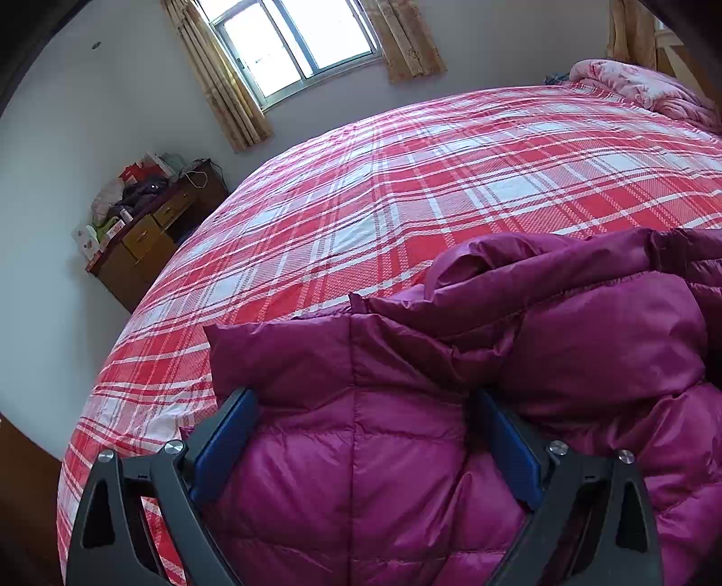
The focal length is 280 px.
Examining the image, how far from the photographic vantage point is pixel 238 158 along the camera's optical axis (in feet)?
5.91

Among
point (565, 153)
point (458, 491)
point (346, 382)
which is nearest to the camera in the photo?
point (458, 491)

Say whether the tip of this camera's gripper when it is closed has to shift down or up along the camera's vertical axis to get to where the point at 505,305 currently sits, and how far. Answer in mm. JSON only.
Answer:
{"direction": "up", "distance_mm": 37}

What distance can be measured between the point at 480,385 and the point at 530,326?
1.18 inches

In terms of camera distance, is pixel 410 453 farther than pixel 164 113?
No

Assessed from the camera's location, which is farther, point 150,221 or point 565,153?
point 150,221

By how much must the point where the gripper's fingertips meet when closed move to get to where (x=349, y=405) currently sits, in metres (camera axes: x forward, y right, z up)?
(-0.031, -0.005, -0.001)

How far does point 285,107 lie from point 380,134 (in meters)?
1.56

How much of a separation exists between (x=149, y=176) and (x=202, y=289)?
6.651ft

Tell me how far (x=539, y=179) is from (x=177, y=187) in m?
2.10

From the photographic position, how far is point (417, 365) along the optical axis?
0.337ft

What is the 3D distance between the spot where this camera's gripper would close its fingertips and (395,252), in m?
0.12

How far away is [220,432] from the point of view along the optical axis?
0.256 feet

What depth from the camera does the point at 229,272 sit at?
321 millimetres

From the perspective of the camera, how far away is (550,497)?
4.4 centimetres

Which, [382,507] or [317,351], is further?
[317,351]

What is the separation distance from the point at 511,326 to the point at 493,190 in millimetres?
193

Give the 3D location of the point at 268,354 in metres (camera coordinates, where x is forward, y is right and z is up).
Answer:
(0.108, -0.039, -0.018)

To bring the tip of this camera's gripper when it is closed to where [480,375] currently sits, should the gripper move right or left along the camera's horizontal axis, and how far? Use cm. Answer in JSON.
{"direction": "right", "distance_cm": 4.4}

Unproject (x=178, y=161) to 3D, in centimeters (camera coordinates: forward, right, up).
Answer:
(173.2, -158.7, 128.5)

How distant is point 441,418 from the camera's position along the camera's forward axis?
0.314ft

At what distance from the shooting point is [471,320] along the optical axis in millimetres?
96

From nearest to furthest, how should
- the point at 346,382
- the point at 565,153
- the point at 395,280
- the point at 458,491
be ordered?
the point at 458,491 < the point at 346,382 < the point at 395,280 < the point at 565,153

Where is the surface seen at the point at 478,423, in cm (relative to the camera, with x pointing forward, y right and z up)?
(9.4, 4.4, -4.3)

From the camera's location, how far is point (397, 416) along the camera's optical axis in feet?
0.31

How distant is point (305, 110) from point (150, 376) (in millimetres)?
1996

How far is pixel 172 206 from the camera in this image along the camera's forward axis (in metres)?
1.44
